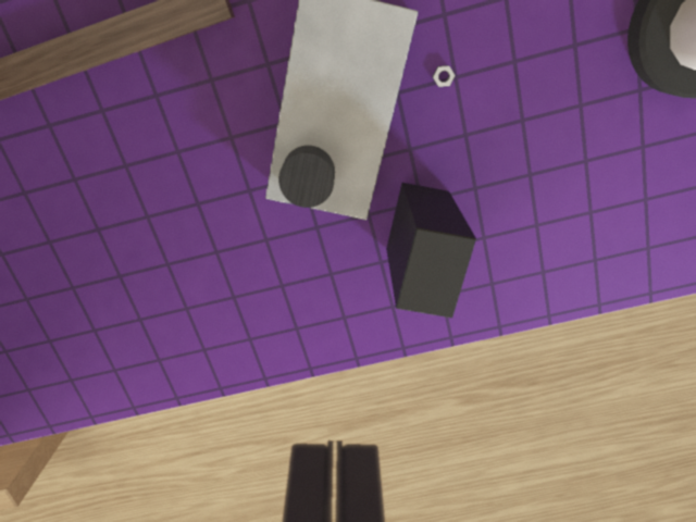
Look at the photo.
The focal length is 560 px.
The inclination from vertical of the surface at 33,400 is 90°.
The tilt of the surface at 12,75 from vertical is 90°.
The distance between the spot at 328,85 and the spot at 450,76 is 4 in.
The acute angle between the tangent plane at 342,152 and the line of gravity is 90°.
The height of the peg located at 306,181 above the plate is 1 in.
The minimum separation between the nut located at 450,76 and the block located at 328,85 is 1 in.
